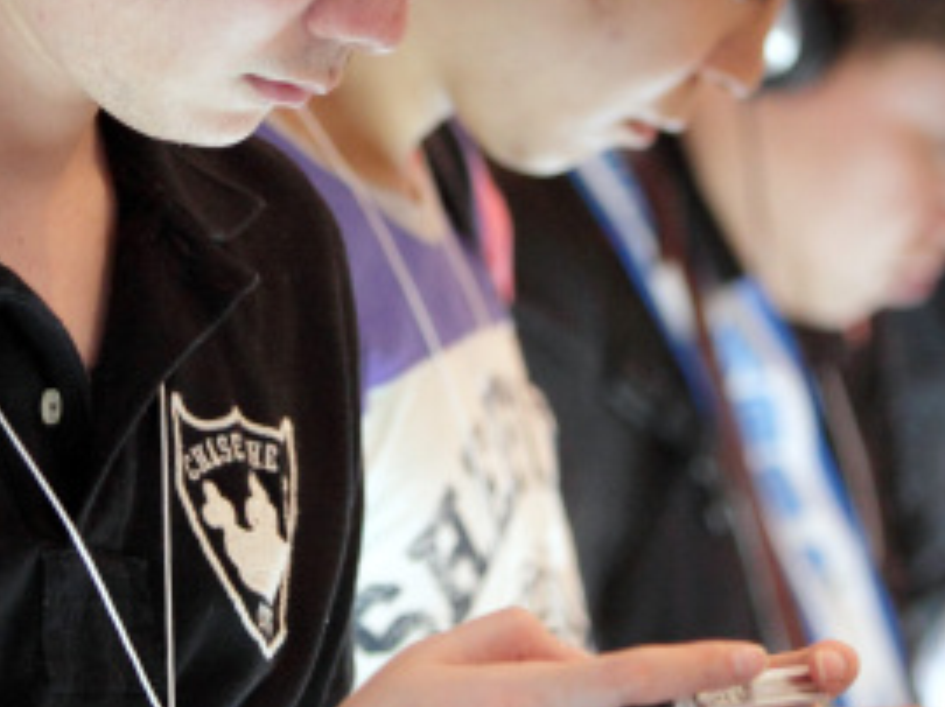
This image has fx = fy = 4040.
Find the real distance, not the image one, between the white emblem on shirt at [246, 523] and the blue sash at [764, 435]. 63.1 cm
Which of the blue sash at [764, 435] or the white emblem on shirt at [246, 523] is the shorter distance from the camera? the white emblem on shirt
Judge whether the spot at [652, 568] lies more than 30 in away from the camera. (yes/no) yes
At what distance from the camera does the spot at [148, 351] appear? 134.0 cm
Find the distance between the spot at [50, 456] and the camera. 130.5 cm
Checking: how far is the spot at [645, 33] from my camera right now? 162.6 cm
